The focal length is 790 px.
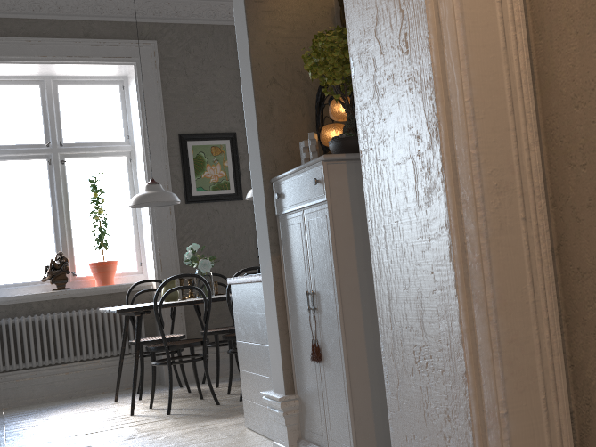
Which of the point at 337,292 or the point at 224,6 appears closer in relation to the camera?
the point at 337,292

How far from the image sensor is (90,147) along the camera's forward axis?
23.4 feet

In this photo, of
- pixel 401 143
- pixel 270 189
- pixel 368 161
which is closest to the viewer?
pixel 401 143

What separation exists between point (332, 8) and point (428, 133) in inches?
98.0

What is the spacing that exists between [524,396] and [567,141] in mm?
514

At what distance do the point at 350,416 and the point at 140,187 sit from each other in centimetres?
454

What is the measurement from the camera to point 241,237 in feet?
23.4

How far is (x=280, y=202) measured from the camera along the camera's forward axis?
3.60m

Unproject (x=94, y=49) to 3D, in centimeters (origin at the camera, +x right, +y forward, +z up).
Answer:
(-170, 683, 146)

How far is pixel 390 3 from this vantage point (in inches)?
65.6

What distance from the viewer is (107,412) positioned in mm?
5657

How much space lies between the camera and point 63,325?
667 centimetres

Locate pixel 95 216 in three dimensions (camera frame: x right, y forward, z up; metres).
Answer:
(-1.73, 6.96, 0.05)

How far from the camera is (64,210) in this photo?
7011 millimetres

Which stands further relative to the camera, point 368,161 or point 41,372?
point 41,372

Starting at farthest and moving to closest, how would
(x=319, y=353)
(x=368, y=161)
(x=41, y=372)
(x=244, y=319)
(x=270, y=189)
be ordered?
(x=41, y=372), (x=244, y=319), (x=270, y=189), (x=319, y=353), (x=368, y=161)

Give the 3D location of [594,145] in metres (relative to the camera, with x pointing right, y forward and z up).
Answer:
(0.57, 1.47, 0.15)

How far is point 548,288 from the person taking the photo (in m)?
1.54

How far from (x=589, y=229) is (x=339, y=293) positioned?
5.34ft

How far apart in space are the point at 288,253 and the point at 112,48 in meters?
3.98

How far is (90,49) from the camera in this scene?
22.4 ft

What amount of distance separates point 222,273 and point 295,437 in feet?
11.7

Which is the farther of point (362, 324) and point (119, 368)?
point (119, 368)
